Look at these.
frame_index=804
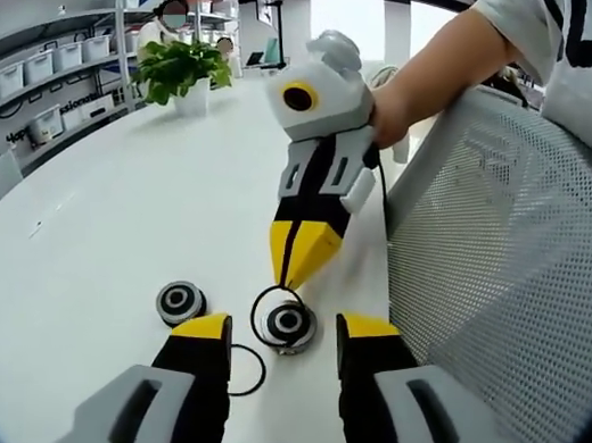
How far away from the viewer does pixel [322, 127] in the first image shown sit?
About 18.5 centimeters
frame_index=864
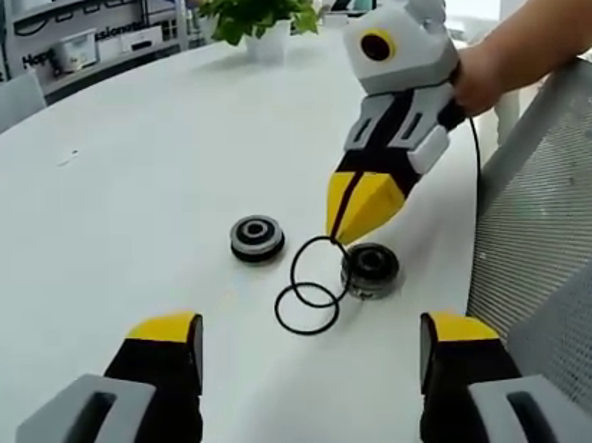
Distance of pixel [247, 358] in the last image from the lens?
About 18.2 centimeters
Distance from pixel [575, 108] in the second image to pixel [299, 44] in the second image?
About 108.6 centimeters
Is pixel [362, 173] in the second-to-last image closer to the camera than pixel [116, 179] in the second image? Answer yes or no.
Yes
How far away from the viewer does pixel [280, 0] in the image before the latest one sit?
About 138.2 centimeters
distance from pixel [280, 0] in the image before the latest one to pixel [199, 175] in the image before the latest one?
About 204.1 centimeters
